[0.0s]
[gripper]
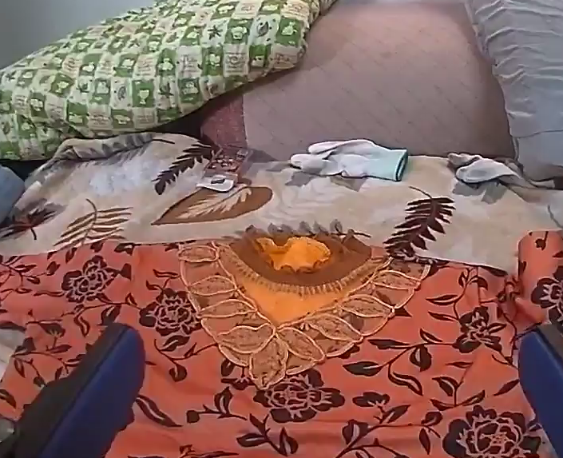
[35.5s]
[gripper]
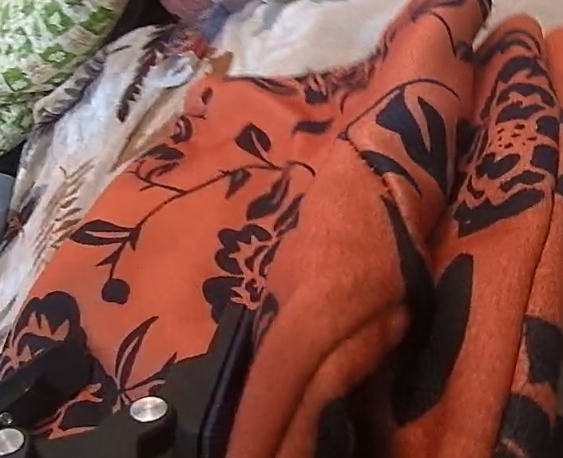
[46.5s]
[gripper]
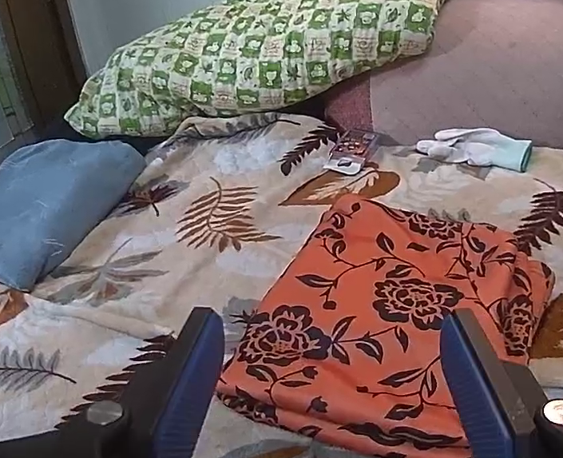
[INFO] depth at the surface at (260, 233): 629 mm
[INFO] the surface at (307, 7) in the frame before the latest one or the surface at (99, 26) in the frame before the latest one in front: The surface at (307, 7) in the frame before the latest one
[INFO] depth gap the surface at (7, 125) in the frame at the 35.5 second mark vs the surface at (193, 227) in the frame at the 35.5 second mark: 476 mm
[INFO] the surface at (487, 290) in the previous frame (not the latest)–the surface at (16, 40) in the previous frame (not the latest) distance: 655 mm
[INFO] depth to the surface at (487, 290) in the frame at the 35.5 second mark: 73 mm
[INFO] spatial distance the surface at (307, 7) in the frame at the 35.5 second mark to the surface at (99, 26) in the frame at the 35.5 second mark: 287 mm
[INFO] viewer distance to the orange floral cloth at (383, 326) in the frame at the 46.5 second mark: 397 mm
